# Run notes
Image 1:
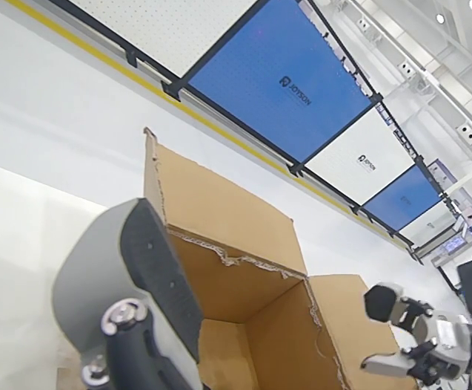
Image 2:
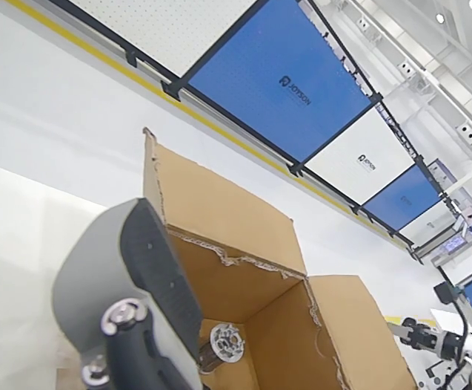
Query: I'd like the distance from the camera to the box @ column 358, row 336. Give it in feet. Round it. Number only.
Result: 2
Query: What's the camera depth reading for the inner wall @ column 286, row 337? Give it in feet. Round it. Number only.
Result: 2
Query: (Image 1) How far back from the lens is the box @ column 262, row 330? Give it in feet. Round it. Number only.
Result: 2
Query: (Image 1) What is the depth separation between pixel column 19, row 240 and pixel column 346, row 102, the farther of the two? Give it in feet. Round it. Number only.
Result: 8
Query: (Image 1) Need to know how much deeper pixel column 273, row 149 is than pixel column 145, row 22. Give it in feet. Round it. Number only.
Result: 3
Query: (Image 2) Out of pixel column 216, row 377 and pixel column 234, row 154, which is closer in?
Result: pixel column 216, row 377
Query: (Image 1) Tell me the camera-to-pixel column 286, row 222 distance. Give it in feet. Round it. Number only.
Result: 2
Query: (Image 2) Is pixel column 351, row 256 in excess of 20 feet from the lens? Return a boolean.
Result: False
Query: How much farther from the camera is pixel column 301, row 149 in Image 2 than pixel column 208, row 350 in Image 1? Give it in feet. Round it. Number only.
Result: 9
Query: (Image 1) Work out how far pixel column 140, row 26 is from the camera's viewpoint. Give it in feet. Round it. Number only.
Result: 7
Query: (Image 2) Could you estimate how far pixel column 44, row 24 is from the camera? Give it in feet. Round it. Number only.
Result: 7
